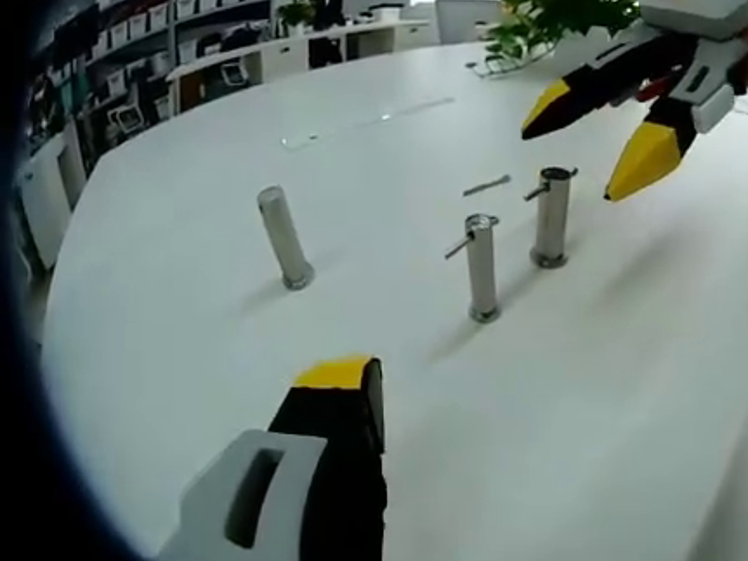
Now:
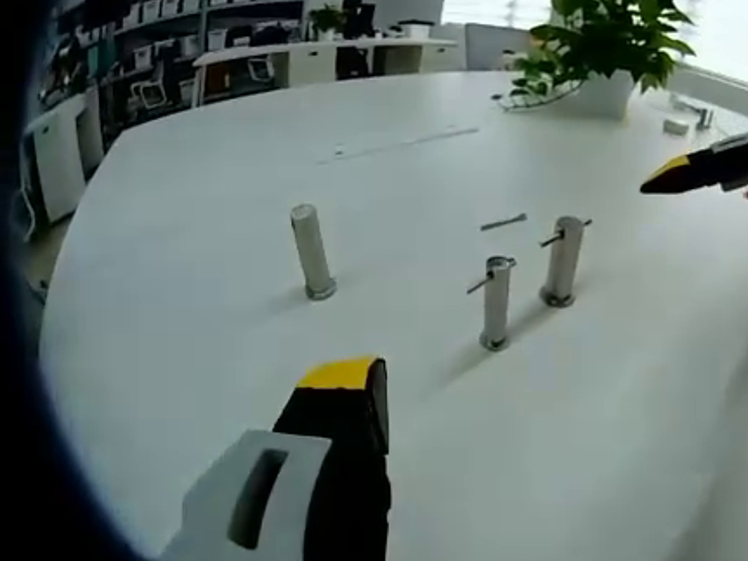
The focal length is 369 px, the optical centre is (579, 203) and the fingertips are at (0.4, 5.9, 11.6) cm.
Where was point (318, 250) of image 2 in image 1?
[290, 235]
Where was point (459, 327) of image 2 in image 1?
[445, 301]
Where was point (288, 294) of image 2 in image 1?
[267, 287]
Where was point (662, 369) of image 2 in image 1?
[669, 325]
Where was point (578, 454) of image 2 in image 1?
[587, 428]
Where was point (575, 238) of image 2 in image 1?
[562, 191]
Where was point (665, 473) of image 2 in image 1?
[682, 441]
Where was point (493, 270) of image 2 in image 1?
[473, 229]
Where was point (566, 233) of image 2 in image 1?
[552, 186]
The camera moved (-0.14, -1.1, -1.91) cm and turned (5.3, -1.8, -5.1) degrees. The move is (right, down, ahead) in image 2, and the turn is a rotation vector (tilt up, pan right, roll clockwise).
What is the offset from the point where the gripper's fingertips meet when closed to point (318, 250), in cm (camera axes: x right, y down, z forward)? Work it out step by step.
In image 1: (290, 235)
Lens distortion: too large to triangulate
Depth by eye ≈ 19.8 cm
Right of the camera ≈ -17.4 cm
Down from the camera ≈ 3.1 cm
From the fingertips = (right, down, depth) - fingertips = (-17.4, 3.1, 19.8) - (0.4, 5.9, 11.6) = (-17.8, -2.8, 8.2) cm
Would closing now pinch that exact spot? no
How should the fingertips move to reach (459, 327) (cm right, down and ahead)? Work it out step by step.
In image 1: (445, 301)
Lens distortion: small
Without the rotation = (445, 301) rotated by (-5.3, 1.8, 5.1) degrees = (445, 325)
Disparity in x = 445 - 459 = -14 px
Pixels from centre = 445 - 579 = -134 px
Depth = (focal length · move right - pixels from centre · move ahead) / disparity = (369 · (-0.14) - (-134) · (-1.91)) / (-14) = (-51.66 - 255.94) / (-14) = -307.6 / (-14) = 22.0 cm
Right of the camera ≈ -7.8 cm
Down from the camera ≈ 8.0 cm
From the fingertips = (right, down, depth) - fingertips = (-7.8, 8.0, 22.0) - (0.4, 5.9, 11.6) = (-8.2, 2.1, 10.4) cm
Would closing now pinch that exact spot? no
